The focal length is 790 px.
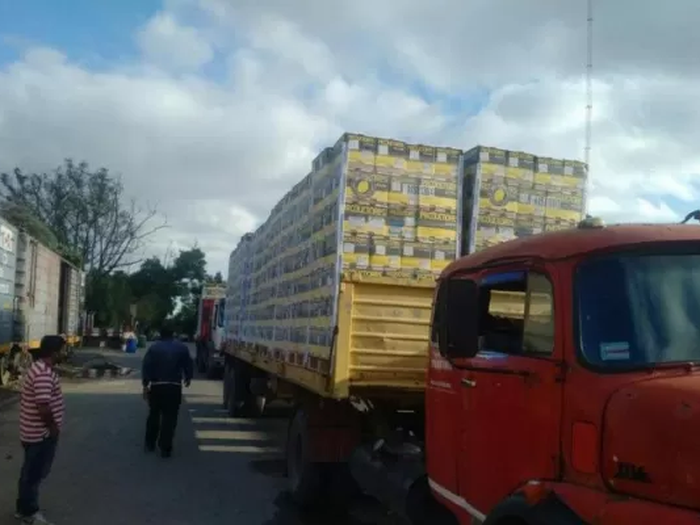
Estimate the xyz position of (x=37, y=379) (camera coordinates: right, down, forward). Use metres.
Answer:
(-2.69, 1.01, 6.81)

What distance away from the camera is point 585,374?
3.25m

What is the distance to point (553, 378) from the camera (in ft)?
11.3

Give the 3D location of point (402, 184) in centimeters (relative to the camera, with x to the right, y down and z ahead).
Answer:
(45, -67, 670)

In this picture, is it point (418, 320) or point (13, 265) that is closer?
point (418, 320)

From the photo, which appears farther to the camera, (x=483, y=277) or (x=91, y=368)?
(x=91, y=368)

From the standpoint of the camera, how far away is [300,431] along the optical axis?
7.70m

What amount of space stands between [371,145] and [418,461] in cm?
266

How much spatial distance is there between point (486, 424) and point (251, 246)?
10081mm

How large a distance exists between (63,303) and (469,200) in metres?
23.5

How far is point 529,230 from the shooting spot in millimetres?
6859

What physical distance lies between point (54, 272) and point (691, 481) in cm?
2458

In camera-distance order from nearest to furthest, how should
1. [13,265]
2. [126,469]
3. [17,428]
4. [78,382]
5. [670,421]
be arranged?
1. [670,421]
2. [126,469]
3. [17,428]
4. [13,265]
5. [78,382]

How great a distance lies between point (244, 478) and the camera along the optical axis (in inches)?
372

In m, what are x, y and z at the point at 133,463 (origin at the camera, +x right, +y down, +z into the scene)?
(-2.75, 2.56, 10.04)

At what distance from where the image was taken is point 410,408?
6.78m

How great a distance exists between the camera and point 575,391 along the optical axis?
10.8 ft

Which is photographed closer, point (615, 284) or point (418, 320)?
point (615, 284)

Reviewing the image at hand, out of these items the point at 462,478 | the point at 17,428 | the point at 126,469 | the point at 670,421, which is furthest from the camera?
the point at 17,428

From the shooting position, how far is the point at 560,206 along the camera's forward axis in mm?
6939

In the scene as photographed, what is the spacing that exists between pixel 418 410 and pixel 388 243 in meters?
1.45

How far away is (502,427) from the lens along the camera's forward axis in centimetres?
385

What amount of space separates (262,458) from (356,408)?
4.21 meters
